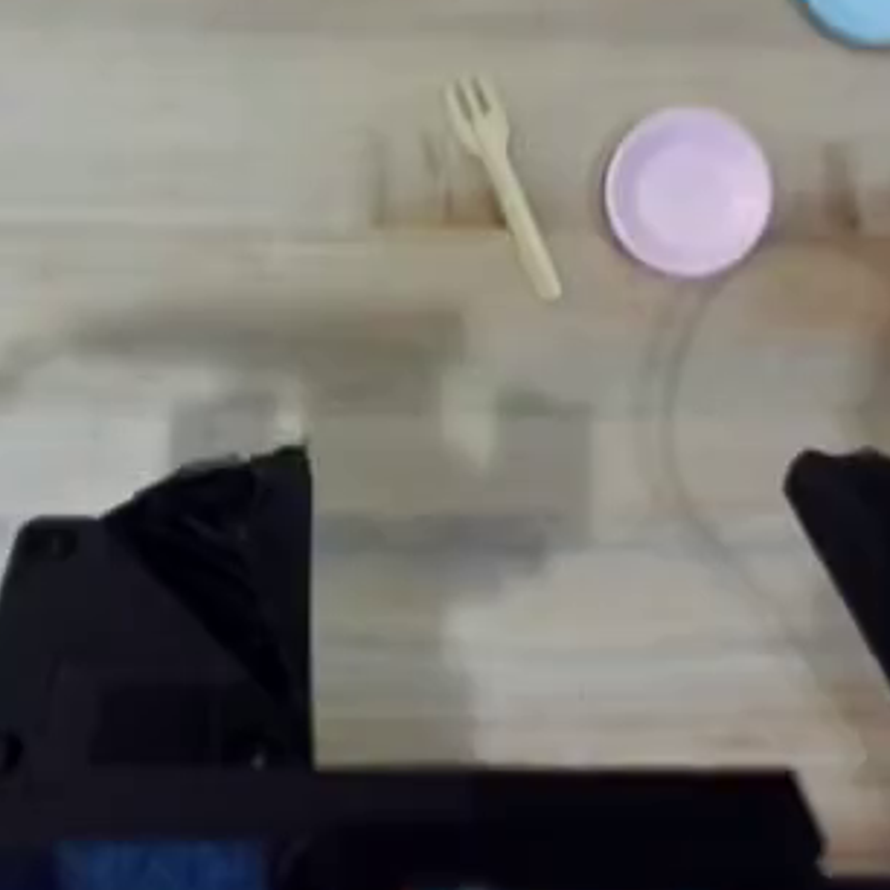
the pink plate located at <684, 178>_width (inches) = 3.1
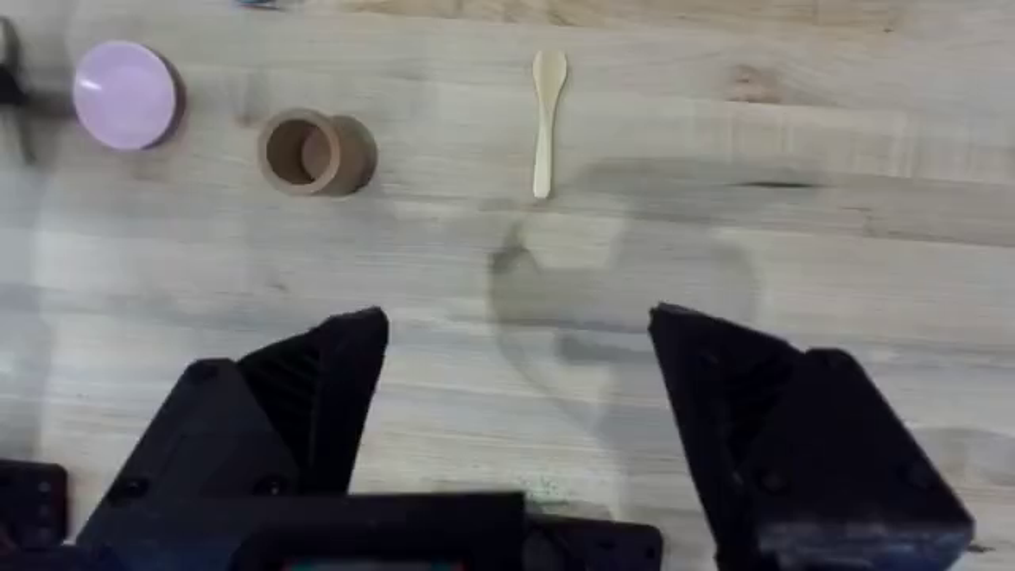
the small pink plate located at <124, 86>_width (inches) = 3.2
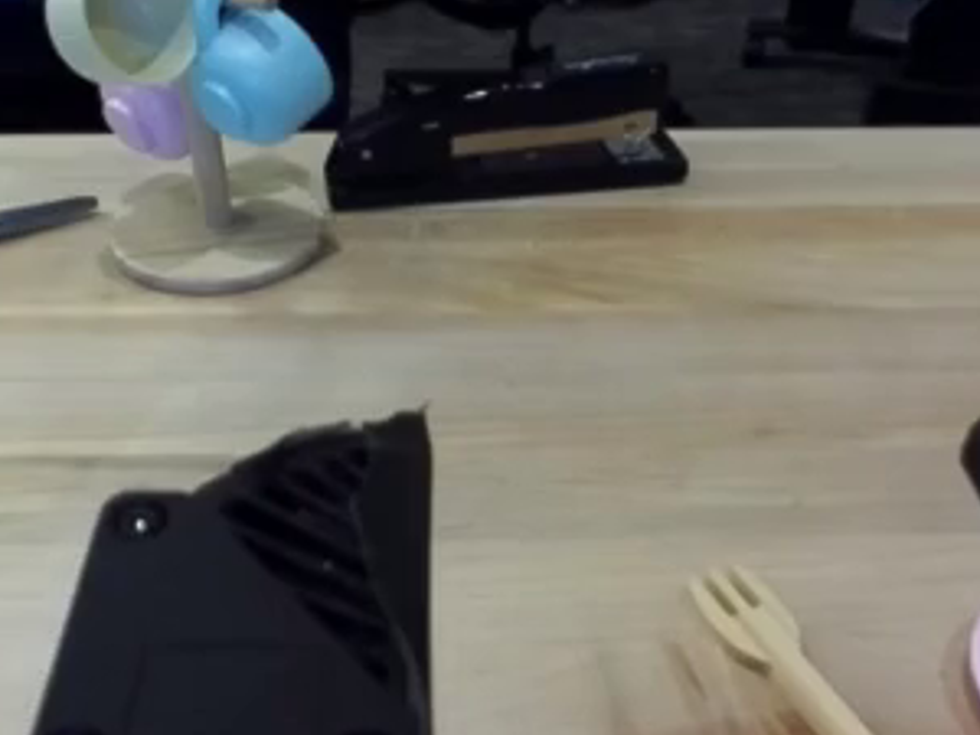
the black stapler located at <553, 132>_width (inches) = 2.1
